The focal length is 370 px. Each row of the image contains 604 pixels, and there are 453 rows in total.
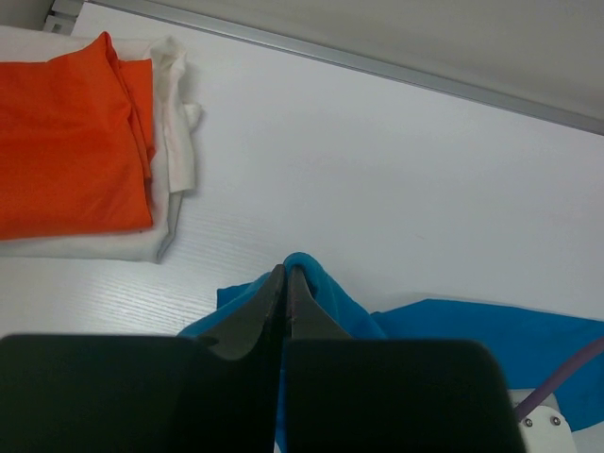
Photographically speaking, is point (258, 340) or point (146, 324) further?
point (146, 324)

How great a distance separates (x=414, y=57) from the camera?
0.502 m

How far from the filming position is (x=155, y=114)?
1.263 ft

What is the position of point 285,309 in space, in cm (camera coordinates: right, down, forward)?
(-0.5, 2.3, 10.6)

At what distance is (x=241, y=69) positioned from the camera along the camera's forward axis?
0.470 metres

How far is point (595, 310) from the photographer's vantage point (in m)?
0.462

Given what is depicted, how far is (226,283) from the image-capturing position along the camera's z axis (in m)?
0.400

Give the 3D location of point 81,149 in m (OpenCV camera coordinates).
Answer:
(-0.209, -0.076, 0.349)

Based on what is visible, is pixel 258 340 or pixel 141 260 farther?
pixel 141 260

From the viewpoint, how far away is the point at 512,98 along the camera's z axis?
20.77 inches

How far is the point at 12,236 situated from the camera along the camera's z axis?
329 millimetres

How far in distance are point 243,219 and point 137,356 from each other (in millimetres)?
392

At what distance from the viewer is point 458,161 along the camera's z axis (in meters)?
0.484

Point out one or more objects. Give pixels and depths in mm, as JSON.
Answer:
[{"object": "folded white cloth", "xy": [175, 151], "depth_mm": 392}]

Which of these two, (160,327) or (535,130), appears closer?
(160,327)

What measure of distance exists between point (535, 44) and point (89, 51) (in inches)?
19.91

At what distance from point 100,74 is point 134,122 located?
0.057m

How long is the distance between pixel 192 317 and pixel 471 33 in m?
0.464
